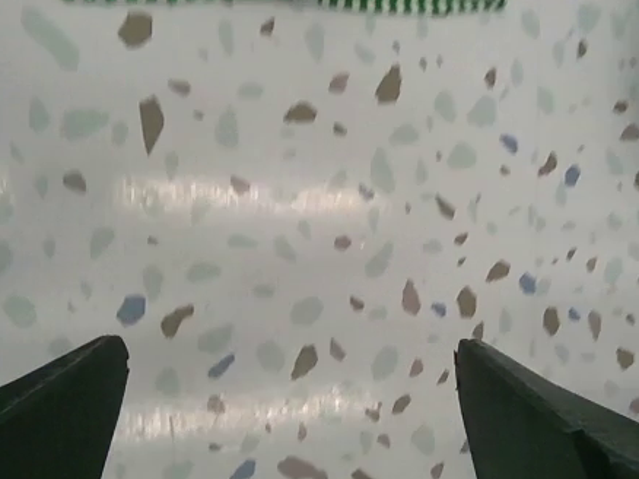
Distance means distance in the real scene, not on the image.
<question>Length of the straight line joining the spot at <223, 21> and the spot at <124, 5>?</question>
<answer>About 0.048 m, straight-line.</answer>
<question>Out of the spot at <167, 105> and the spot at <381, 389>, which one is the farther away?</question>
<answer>The spot at <381, 389> is the more distant one.</answer>
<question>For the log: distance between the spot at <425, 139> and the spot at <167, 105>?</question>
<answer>About 0.149 m apart.</answer>
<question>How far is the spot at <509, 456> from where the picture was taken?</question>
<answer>Around 0.106 m.</answer>
